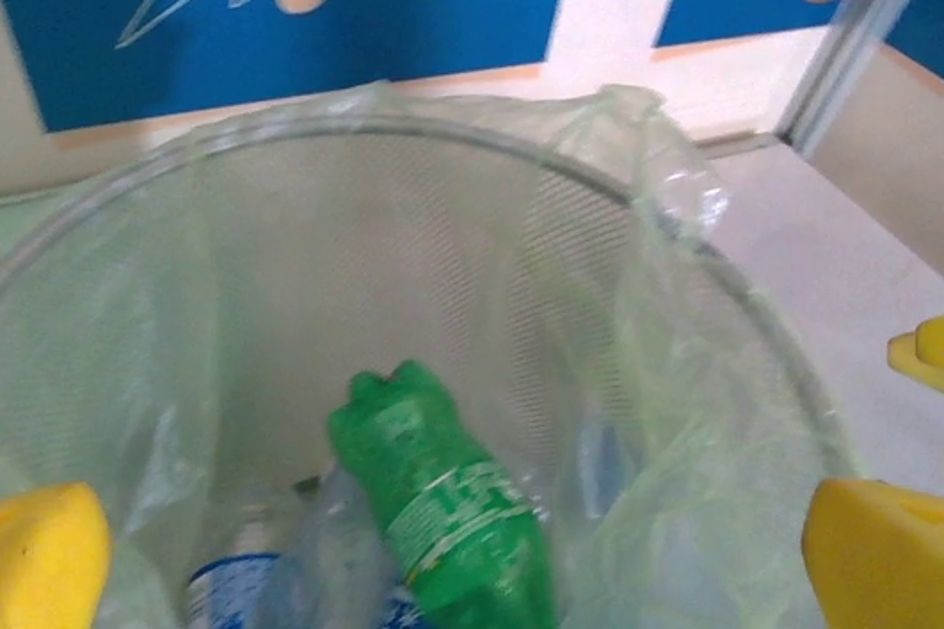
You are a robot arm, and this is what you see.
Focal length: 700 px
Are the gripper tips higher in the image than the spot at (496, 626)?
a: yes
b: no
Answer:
a
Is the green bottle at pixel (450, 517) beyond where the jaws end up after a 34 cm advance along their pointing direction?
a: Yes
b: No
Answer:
b
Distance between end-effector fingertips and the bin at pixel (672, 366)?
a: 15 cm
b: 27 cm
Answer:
a
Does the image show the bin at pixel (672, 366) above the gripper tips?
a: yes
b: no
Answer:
a
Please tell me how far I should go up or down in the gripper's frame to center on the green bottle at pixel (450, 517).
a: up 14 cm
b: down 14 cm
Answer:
b
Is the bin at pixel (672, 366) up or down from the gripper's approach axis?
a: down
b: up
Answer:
a
